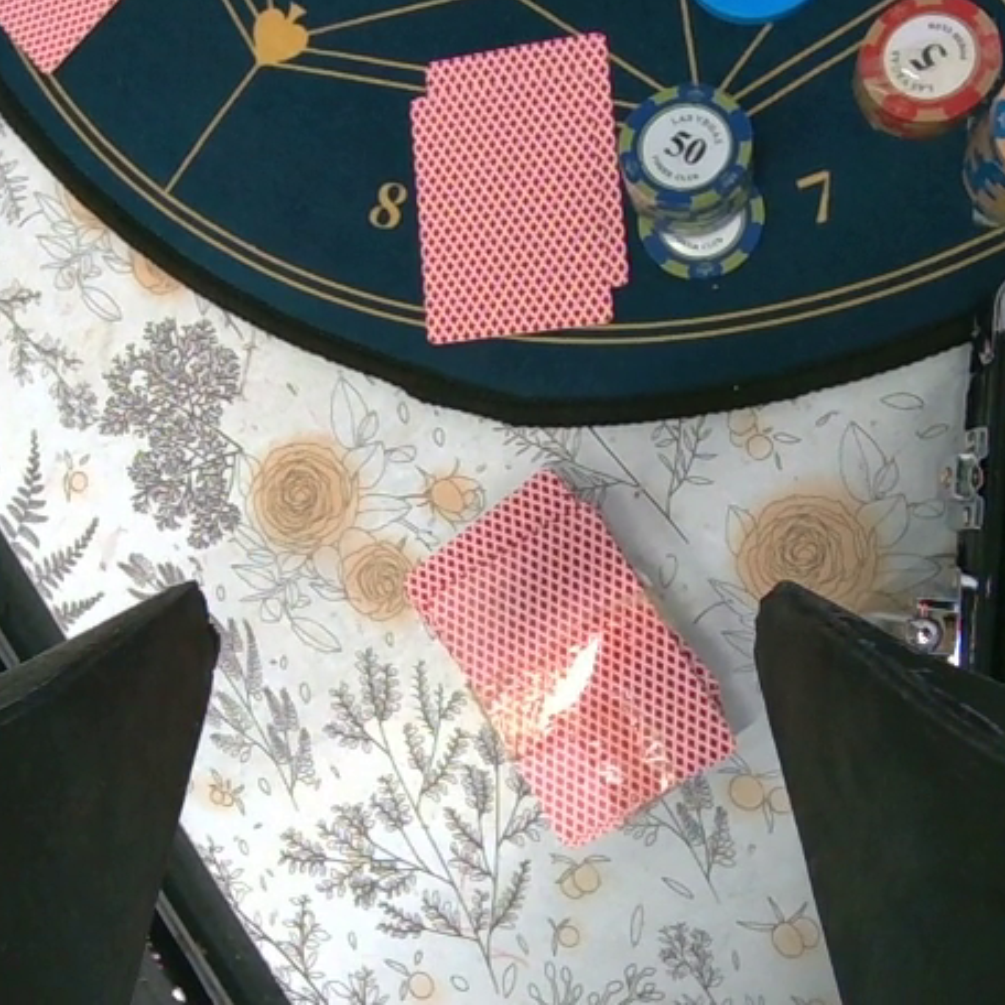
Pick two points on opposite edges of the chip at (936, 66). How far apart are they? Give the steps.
Real size ≈ 4.1 cm
Opposite edges: (858, 66), (1001, 66)
Apparent size = 1001 − 858 = 143 px
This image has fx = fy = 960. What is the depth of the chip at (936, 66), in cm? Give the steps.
Depth = focal length × real size ÷ apparent size = 960 × 4.1 ÷ 143 = 27.5 cm
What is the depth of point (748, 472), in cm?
30.9
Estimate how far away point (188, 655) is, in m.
0.137
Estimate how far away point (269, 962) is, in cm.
33.7
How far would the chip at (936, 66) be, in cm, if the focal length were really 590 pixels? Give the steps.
Depth = focal length × real size ÷ apparent size = 590 × 4.1 ÷ 143 = 16.9 cm
